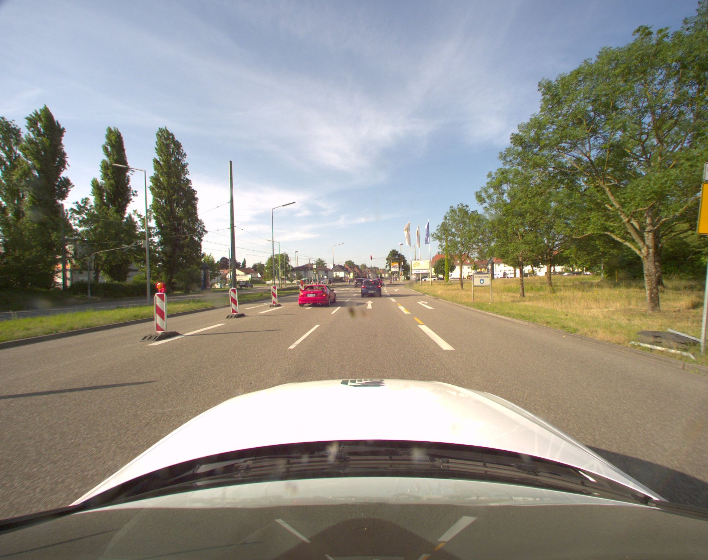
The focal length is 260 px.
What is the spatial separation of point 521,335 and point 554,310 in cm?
537

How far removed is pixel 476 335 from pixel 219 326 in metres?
7.80

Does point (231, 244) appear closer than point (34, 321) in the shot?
No

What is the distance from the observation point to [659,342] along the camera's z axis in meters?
5.12

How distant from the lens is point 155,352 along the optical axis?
560 cm

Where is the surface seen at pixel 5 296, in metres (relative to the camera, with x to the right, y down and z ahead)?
(-27.21, 1.35, 20.38)

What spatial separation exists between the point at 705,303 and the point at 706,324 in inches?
182

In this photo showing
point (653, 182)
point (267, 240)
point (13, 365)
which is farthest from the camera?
point (267, 240)

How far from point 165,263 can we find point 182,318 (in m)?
45.1

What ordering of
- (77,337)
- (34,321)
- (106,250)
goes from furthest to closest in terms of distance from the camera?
(106,250) > (34,321) > (77,337)

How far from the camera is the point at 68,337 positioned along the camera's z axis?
7.35 m

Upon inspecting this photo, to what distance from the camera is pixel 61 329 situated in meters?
7.77

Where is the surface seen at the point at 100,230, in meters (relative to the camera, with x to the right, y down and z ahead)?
(-25.91, -4.80, 26.59)

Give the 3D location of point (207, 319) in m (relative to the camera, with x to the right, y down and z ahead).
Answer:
(-5.91, 1.58, 10.31)

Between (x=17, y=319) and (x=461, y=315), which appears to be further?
(x=17, y=319)

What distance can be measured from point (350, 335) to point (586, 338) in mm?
5731

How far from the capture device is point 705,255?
23960 mm

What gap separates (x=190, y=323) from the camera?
9471mm

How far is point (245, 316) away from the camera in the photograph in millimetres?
11063

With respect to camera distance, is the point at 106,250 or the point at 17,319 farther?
the point at 106,250

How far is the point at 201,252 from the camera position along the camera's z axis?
2152 inches

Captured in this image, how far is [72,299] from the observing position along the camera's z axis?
80.1ft

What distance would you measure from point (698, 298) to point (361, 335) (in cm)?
1432
